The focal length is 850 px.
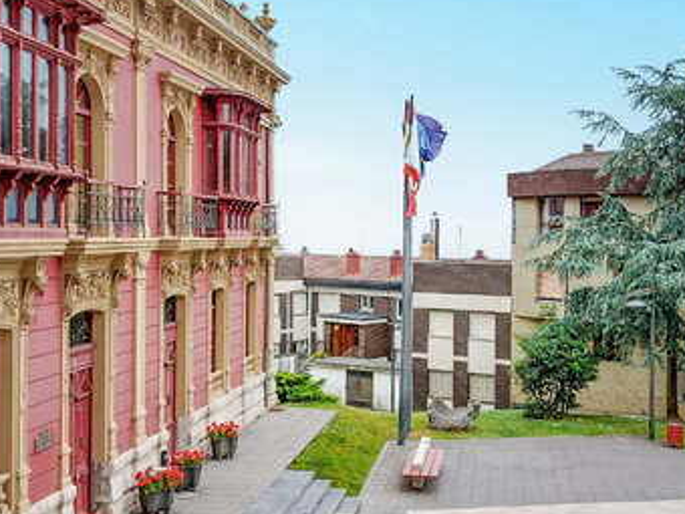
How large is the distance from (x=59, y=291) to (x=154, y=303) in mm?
4415

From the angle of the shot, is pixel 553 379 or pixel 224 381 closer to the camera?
pixel 224 381

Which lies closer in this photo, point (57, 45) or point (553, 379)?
point (57, 45)

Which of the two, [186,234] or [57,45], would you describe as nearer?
[57,45]

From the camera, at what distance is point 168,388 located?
20339 millimetres

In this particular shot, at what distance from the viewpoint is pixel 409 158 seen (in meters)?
25.0

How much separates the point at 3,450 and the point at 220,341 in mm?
11019

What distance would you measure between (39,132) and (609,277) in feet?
84.9

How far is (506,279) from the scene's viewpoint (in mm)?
39410

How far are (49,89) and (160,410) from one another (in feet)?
27.7

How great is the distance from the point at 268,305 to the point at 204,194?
7164mm

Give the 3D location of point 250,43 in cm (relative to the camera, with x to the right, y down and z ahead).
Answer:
(-262, -607, 2477)

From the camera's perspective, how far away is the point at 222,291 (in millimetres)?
23734

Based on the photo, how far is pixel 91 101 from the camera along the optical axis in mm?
16202

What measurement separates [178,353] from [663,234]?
17.1 m

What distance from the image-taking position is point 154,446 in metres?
18.3

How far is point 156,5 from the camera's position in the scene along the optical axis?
1810 centimetres

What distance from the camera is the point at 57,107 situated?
1313 cm

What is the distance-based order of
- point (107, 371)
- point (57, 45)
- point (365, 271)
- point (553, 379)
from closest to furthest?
point (57, 45), point (107, 371), point (553, 379), point (365, 271)

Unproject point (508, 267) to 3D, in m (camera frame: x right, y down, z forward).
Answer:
(7.62, 0.48, 39.16)

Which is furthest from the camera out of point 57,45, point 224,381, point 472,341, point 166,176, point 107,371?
point 472,341

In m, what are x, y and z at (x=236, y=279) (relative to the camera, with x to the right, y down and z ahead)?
(-3.07, 0.65, 24.74)

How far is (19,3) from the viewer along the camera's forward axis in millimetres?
11954
